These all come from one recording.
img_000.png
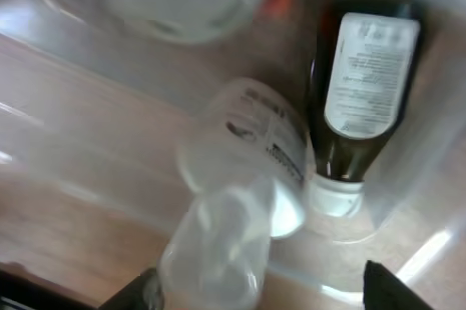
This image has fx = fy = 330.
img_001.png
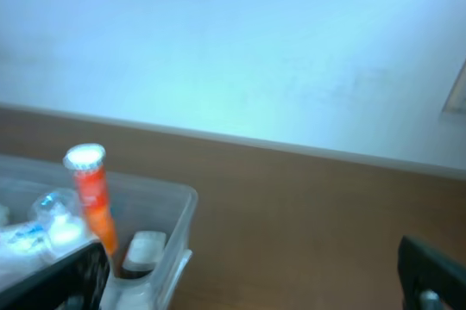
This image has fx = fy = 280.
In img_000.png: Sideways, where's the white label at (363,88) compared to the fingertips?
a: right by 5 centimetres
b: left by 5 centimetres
a
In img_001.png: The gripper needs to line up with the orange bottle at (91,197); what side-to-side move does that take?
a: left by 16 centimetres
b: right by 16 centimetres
a
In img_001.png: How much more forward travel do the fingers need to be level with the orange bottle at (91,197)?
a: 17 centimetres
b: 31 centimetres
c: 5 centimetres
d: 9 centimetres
a
